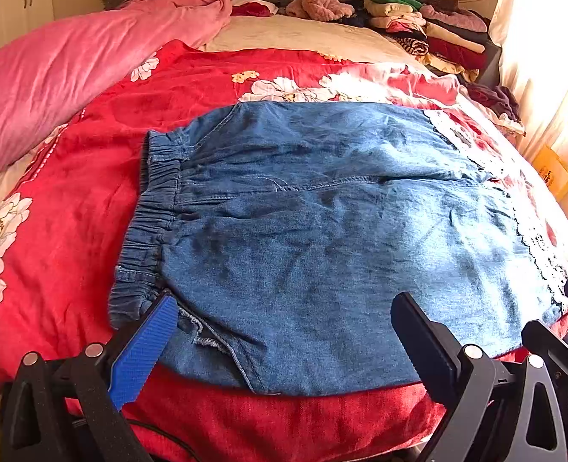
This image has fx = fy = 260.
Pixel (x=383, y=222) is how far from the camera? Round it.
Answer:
around 0.22 meters
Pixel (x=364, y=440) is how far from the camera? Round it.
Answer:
around 0.14 meters
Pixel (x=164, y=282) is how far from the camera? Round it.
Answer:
around 0.16 meters
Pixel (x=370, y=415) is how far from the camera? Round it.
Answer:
around 0.15 meters
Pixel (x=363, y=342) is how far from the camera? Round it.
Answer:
around 0.17 meters
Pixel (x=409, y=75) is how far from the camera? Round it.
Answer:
around 0.47 meters
